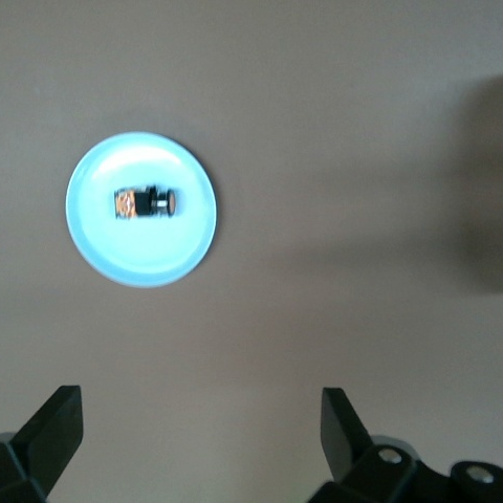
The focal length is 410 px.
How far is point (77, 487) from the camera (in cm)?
62.4
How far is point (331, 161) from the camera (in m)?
0.479
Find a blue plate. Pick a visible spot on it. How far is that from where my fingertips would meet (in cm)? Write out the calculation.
Where the fingertips would meet: pixel (202, 409), depth ≈ 16.4 cm
Blue plate: pixel (146, 250), depth ≈ 51.5 cm
Forward = object depth - fingertip depth = 51.5 - 16.4 = 35.1 cm
Right of the fingertips ≈ -9.3 cm
Down from the fingertips ≈ -6.9 cm
Total distance = sqrt(forward^2 + right^2 + down^2) = sqrt(35.1^2 + (-9.3)^2 + (-6.9)^2) = 37.0 cm
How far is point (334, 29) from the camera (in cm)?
44.4
